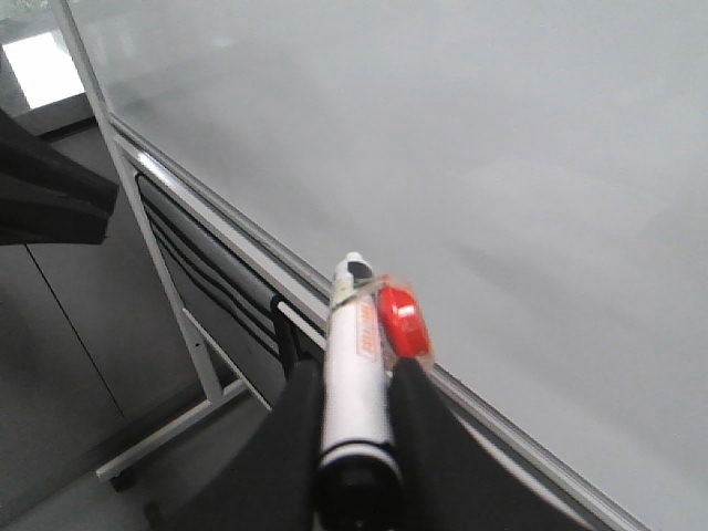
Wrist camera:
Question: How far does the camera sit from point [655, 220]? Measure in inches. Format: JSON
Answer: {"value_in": 8.4}

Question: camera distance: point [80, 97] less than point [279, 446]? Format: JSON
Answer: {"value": false}

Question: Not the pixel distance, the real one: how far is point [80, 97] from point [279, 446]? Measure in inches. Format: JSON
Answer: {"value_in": 34.2}

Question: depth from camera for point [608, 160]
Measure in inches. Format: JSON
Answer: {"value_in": 8.5}

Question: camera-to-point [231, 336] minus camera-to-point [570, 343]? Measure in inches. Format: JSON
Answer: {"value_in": 21.2}

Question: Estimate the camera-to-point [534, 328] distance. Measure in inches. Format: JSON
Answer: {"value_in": 11.4}

